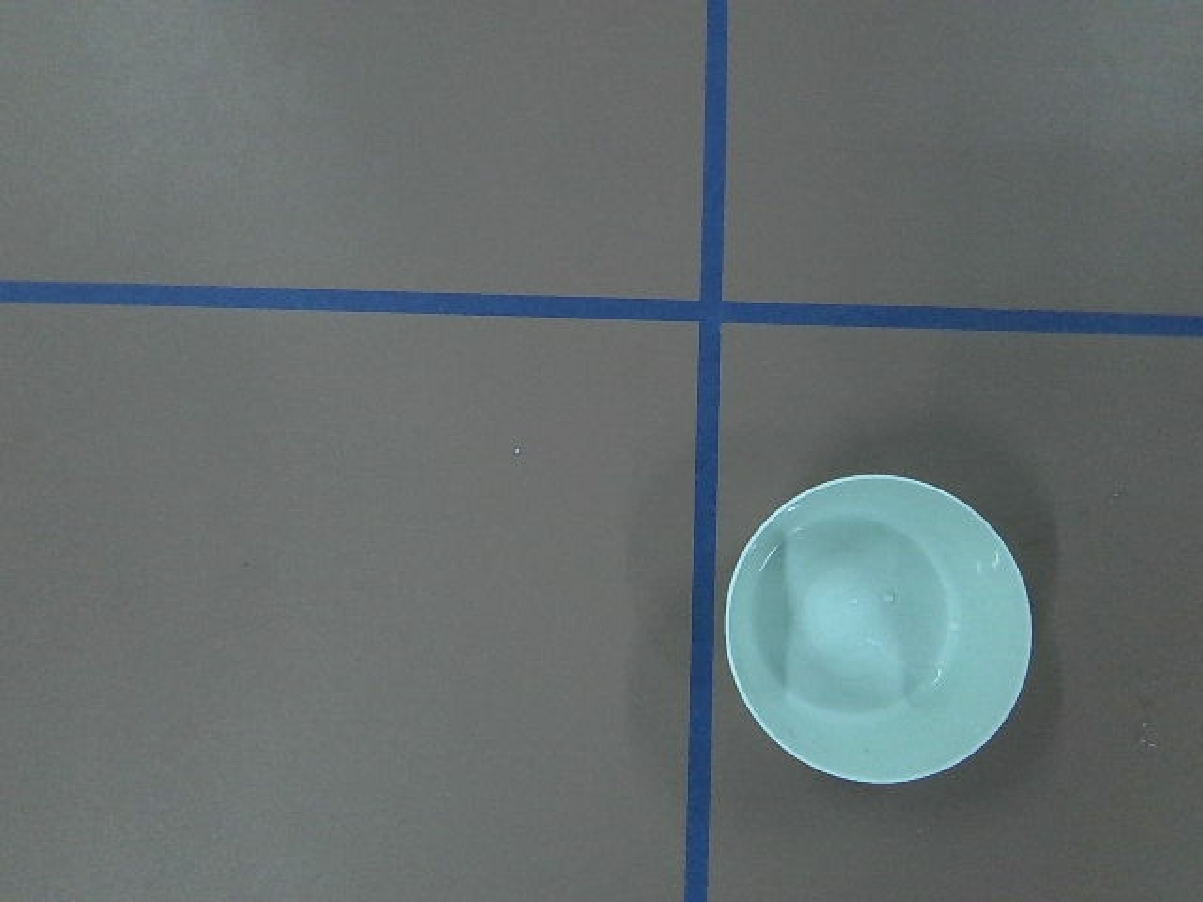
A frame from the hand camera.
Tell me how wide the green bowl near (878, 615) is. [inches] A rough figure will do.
About 5 in.
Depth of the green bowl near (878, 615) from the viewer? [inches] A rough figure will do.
About 15 in.
